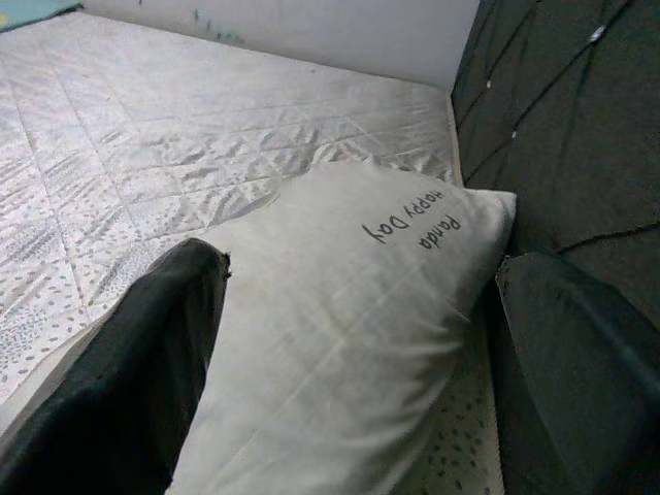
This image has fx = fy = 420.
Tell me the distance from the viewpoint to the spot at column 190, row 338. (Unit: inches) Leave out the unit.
3.1
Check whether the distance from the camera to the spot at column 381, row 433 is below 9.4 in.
Nope
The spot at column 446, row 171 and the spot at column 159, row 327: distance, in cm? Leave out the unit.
91.0
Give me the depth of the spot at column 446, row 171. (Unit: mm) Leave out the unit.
918
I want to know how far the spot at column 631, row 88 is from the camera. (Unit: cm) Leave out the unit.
37.9
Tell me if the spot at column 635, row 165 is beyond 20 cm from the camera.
Yep
